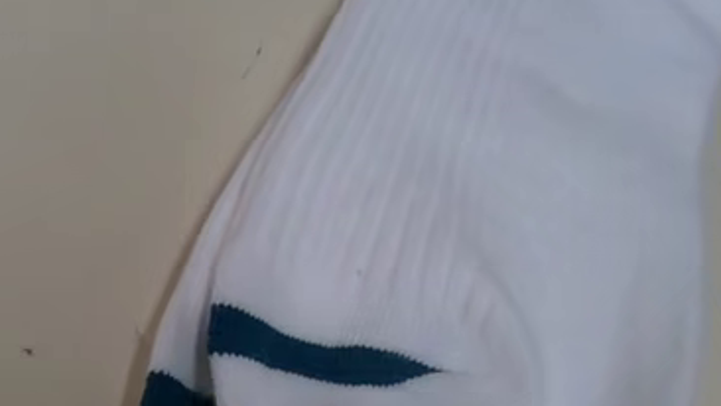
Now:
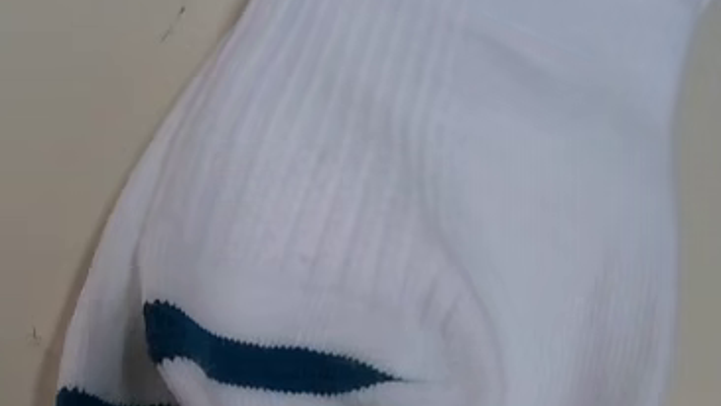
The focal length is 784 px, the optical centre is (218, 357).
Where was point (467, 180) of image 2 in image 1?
[513, 203]
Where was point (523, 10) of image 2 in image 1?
[565, 55]
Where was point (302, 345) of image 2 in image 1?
[367, 340]
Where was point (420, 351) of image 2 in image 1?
[469, 350]
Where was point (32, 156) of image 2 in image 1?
[127, 176]
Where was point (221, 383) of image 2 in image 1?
[297, 369]
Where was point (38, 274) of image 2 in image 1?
[133, 277]
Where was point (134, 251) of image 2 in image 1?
[223, 256]
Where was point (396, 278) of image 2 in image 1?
[449, 286]
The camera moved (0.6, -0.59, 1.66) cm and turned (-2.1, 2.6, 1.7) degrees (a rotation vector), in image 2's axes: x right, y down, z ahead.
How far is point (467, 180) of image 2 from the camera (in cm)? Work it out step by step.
Match in image 1: (513, 203)
Lens distortion: small
With the camera's turn undone = (513, 203) rotated by (2.1, -2.6, -1.7) degrees = (470, 167)
Disparity in y = 167 - 180 = -13 px
Pixels from centre = 167 - 357 = -190 px
Depth = (focal length * move down - pixels from centre * move ahead) / disparity = (784 * (-0.59) - (-190) * 1.66) / (-13) = (-462.56 - (-315.4)) / (-13) = -147.16 / (-13) = 11.3 cm
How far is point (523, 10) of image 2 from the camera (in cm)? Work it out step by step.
Match in image 1: (565, 55)
Lens distortion: small
With the camera's turn undone = (565, 55) rotated by (2.1, -2.6, -1.7) degrees = (519, 18)
Disparity in y = 18 - 10 = 8 px, too small to triangulate
Depth by eye ≈ 14.1 cm
